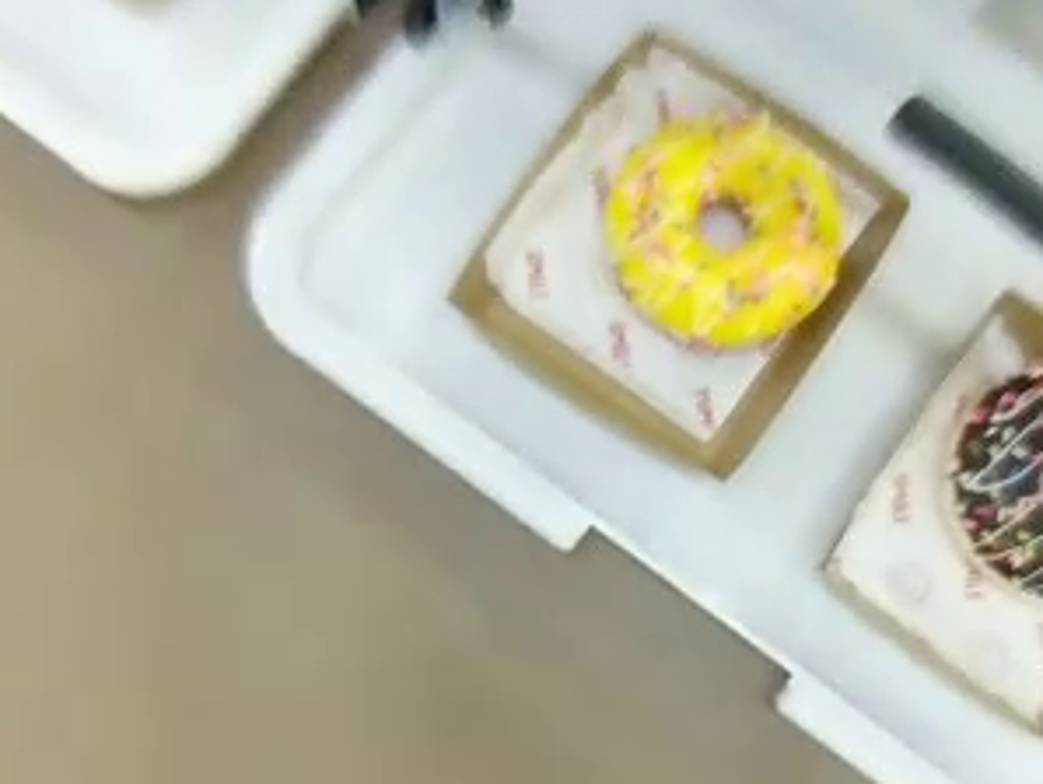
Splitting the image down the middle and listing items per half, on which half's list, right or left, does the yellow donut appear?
right
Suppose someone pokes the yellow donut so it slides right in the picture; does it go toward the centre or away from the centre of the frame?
away from the centre
